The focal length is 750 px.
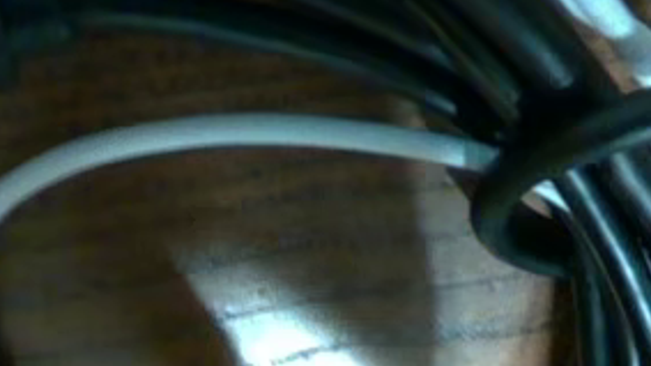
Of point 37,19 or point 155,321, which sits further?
point 155,321

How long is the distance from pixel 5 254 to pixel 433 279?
2.08 inches

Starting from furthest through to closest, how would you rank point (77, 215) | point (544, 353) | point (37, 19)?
point (544, 353) > point (77, 215) > point (37, 19)

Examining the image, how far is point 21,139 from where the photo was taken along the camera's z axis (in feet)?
0.271

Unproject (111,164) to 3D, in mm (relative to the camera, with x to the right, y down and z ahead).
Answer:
(-24, -2, 85)

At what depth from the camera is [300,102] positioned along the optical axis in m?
0.088

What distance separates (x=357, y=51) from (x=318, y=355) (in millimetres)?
45

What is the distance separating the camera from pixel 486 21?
6.6 cm

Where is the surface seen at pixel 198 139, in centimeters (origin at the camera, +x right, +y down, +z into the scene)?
(-1.3, -0.4, 7.9)

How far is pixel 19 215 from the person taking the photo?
85mm

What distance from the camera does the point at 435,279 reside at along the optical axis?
0.326ft

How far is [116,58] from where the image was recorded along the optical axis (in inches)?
3.22

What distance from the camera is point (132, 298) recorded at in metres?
0.091

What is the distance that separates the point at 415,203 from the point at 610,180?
27mm

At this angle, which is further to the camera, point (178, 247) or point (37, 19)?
point (178, 247)

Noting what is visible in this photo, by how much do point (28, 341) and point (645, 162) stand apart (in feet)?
0.240

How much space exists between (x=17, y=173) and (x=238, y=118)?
0.078 feet

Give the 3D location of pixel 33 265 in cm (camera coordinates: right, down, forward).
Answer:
(-3.4, 1.0, 8.8)

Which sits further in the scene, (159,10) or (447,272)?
(447,272)

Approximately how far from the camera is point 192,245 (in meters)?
0.091

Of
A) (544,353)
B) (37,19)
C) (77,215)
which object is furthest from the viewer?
(544,353)

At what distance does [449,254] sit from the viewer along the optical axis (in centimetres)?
9.9
